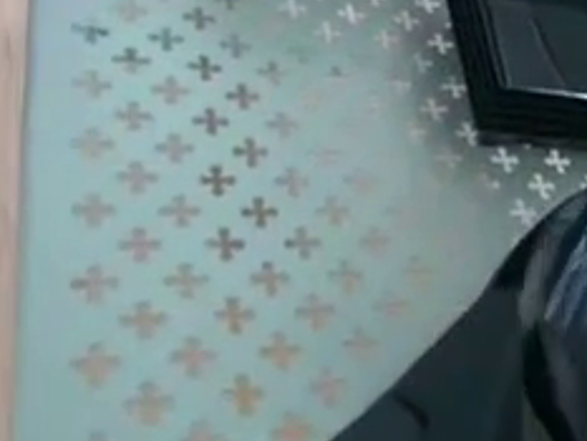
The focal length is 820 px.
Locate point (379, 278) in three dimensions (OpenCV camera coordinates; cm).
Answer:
(1.8, 1.2, 17.5)

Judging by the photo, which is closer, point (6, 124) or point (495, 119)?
point (495, 119)

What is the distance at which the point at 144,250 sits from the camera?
0.168m

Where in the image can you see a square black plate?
[565,34]

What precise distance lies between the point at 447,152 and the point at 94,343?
0.301ft

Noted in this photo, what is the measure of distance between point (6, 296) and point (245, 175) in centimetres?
15.2

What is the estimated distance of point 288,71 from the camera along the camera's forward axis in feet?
0.665

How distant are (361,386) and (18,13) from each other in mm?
277

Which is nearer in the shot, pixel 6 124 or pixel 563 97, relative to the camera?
pixel 563 97

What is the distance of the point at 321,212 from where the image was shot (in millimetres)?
182

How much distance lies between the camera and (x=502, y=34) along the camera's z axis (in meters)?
0.198

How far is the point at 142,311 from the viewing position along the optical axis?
16.1 cm

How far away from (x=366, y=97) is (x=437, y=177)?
0.028m

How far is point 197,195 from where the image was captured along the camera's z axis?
178 millimetres

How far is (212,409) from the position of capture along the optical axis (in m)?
0.153

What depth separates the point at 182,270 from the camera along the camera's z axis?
167 millimetres

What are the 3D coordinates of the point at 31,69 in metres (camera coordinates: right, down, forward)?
(-0.053, -0.032, 0.187)

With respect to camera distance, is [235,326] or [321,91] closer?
[235,326]
